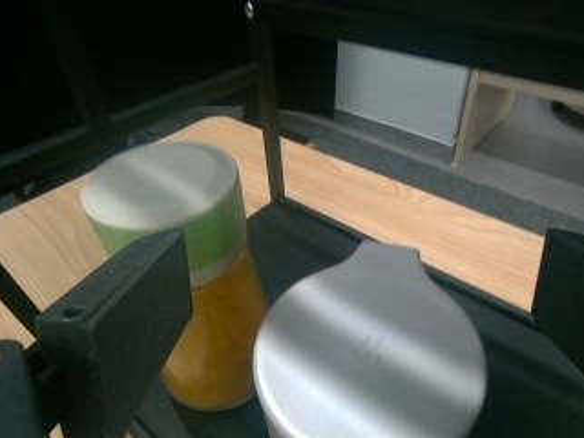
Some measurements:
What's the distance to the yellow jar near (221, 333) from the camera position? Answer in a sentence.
The camera is 0.172 metres from the yellow jar near (221, 333).
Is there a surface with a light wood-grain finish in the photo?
Yes, there is.
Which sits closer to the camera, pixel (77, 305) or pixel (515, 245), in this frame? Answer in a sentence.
Pixel (77, 305) is nearer.
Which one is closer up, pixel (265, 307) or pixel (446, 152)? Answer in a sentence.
It looks like pixel (265, 307) is nearer.
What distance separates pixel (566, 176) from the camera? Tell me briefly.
About 1.475 metres.
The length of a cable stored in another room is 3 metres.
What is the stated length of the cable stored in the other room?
3 metres.
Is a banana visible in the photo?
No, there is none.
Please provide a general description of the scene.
Two containers stand on a dark surface within a black frame, one with a white and green top above orange-yellow contents and the other with a pale grey top. Dark gripper fingers appear at the left and right edges. A light wood-grain surface lies beyond them, with a grey floor and pale furniture in the background.
